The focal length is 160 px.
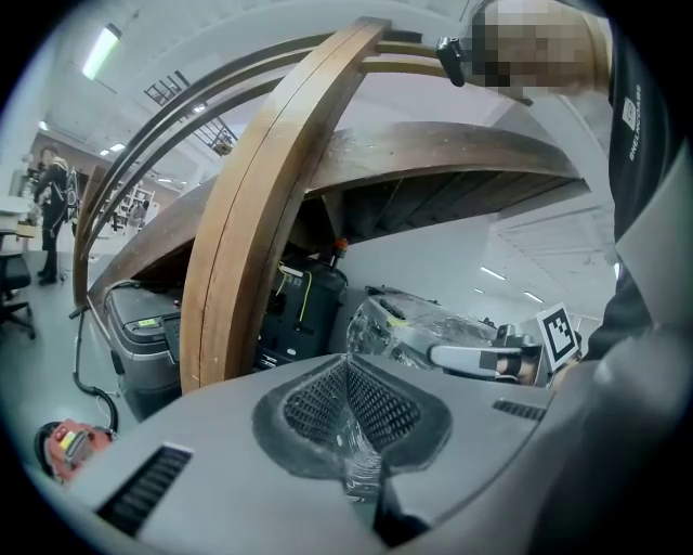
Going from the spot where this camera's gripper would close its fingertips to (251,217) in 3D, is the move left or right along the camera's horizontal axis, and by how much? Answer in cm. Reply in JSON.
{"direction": "left", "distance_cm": 18.9}

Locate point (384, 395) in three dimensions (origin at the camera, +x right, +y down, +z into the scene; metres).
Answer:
(0.020, 0.062, 0.072)

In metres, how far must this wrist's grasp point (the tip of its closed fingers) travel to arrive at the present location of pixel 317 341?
0.912

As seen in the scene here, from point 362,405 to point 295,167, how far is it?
1.374ft

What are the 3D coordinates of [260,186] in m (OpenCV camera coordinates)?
(-0.169, -0.173, 0.276)

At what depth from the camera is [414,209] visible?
1.061 metres

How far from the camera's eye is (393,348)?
44.7 cm

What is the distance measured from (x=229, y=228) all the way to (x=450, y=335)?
0.654m

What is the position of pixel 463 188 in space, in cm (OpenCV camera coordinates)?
(66.4, -49.6, 74.8)

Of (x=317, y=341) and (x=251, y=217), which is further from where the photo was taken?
(x=317, y=341)

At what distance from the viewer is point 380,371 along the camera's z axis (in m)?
0.085

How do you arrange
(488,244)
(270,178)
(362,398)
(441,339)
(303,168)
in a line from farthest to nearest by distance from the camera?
(488,244), (441,339), (303,168), (270,178), (362,398)

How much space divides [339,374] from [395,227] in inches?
66.57

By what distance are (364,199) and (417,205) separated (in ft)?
1.272

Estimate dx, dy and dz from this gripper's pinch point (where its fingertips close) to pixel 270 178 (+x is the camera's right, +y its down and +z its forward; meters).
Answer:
(-0.157, -0.243, 0.165)

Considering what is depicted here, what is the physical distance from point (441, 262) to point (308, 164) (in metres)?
1.977

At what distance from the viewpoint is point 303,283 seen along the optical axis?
0.898 metres

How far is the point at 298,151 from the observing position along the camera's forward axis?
0.302 m

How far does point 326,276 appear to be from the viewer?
3.117 ft

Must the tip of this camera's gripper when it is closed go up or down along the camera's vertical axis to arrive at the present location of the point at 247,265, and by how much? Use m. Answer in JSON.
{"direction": "up", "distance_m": 0.073}

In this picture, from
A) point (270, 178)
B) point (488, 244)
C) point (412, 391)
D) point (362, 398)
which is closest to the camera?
point (412, 391)

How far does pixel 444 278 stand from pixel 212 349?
2.213m

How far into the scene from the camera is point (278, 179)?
284 mm

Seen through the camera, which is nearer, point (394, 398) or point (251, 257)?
point (394, 398)

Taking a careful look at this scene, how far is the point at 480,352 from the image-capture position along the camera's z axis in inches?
5.87

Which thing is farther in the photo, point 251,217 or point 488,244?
point 488,244

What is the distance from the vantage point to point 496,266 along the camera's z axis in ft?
6.232
